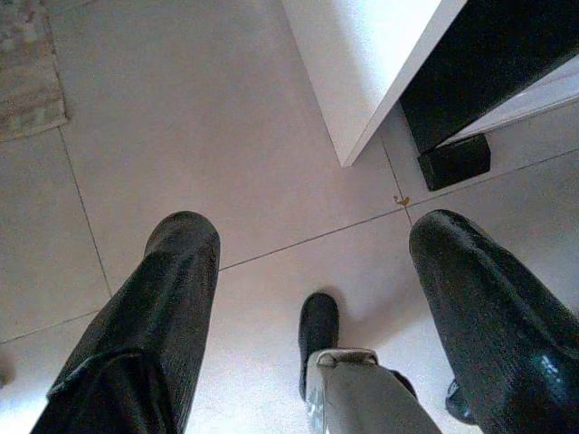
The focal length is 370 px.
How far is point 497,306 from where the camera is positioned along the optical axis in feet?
0.218

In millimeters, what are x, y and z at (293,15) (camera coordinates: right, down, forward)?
(2, -326, 599)

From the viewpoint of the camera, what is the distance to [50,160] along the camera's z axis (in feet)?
2.254

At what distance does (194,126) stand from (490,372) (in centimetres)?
67.2

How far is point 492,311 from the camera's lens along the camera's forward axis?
0.068 meters

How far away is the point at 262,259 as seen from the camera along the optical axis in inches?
25.96

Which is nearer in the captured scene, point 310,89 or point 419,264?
point 419,264

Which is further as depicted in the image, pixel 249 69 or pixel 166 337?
pixel 249 69

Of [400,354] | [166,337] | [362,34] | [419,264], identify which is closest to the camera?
[166,337]

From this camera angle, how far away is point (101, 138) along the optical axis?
685 millimetres

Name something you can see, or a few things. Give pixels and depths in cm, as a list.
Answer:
- floor [226,135]: 67.2 cm

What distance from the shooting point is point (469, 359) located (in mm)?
75

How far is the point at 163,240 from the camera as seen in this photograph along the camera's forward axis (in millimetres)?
82

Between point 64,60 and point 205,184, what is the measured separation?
1.220 ft

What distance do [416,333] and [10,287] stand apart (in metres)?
0.743

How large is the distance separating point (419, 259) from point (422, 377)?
635mm

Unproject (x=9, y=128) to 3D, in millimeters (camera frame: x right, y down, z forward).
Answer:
(-539, -163, 695)

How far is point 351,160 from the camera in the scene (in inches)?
23.86
